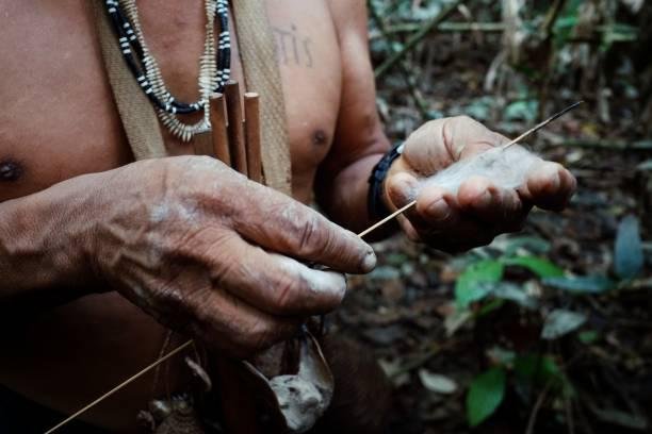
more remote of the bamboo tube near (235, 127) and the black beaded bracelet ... the black beaded bracelet
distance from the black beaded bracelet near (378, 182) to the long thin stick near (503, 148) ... 5 inches
